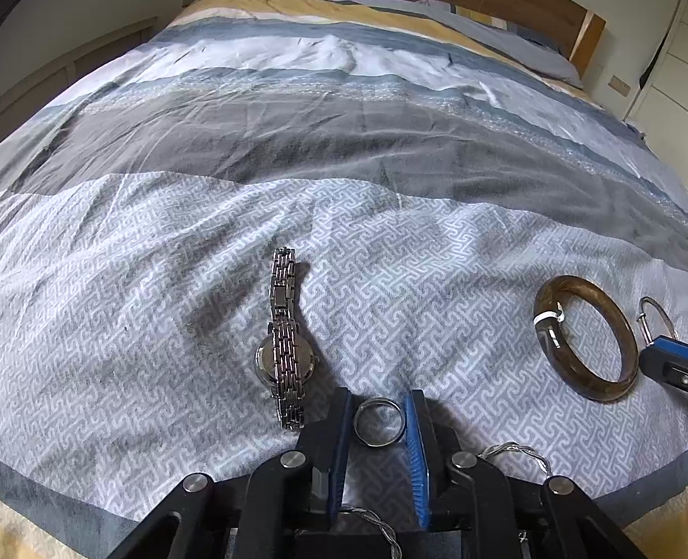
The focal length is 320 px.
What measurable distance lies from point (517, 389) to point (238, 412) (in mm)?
110

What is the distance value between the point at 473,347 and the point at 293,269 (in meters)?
0.084

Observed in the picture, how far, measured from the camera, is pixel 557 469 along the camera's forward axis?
0.091 meters

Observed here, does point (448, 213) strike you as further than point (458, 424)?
Yes

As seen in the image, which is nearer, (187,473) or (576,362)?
(187,473)

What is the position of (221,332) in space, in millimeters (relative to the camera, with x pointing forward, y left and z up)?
(116, 47, -19)

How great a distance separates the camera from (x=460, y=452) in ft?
0.234

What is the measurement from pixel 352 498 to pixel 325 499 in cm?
3.3

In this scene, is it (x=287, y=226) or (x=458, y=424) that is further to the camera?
(x=287, y=226)

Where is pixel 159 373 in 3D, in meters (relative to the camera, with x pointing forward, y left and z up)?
(0.101, 0.070, -0.032)

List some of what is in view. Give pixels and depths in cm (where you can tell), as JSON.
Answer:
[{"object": "silver watch", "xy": [285, 357], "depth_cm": 11.3}, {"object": "small silver ring", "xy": [371, 440]}, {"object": "patterned bedspread", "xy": [163, 326], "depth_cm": 11.3}]

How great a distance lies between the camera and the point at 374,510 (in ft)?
0.275

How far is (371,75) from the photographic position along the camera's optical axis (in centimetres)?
34.9

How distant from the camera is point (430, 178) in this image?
200mm

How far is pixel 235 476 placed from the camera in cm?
8.5

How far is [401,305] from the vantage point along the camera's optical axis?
0.133m

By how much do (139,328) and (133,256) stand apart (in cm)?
4.2

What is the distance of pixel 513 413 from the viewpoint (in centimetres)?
10.6
